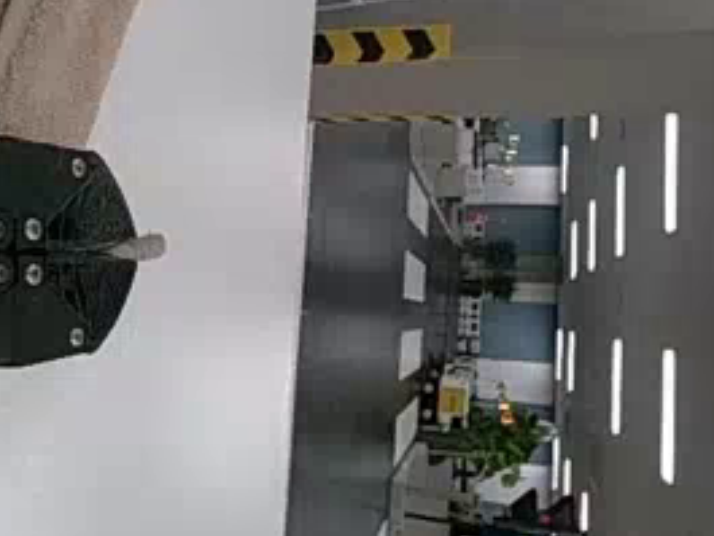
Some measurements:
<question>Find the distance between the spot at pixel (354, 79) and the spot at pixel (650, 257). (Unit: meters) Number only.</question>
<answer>5.58</answer>
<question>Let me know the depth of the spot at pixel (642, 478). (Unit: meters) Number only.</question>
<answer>6.70</answer>
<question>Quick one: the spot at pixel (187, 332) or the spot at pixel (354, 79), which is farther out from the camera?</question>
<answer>spot at pixel (354, 79)</answer>
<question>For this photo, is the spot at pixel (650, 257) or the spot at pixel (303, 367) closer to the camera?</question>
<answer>spot at pixel (303, 367)</answer>
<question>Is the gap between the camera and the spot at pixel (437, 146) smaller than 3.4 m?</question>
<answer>no</answer>
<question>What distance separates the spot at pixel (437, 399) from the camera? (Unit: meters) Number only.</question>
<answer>8.83</answer>
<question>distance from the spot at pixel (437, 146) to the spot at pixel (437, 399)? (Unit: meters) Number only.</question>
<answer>3.80</answer>
